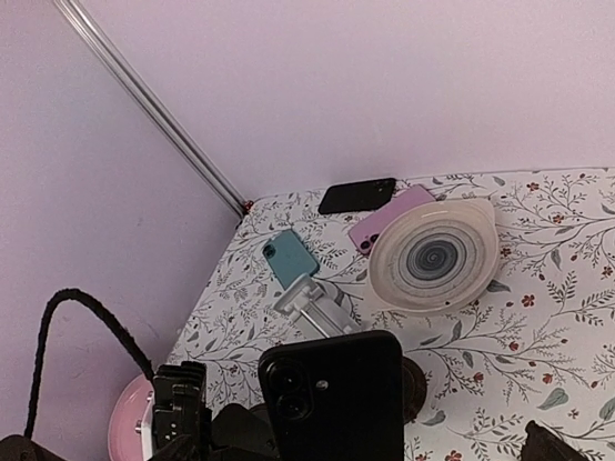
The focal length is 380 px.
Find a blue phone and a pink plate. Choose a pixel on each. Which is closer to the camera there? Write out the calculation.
Blue phone: pixel (286, 256), depth ~ 66.9 cm
Pink plate: pixel (124, 441), depth ~ 56.4 cm
Depths: 56.4 < 66.9
Closer: pink plate
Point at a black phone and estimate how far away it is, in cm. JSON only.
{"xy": [331, 391], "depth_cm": 17.9}
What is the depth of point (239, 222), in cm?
90.8
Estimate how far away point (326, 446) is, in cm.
18.7
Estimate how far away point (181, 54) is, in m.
0.558
